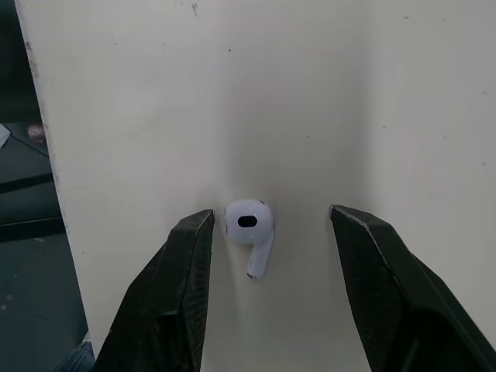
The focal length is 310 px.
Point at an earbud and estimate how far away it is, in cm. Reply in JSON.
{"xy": [249, 217], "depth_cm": 10.3}
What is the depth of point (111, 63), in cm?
9.4
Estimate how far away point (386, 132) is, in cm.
10.5
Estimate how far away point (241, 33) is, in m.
0.095
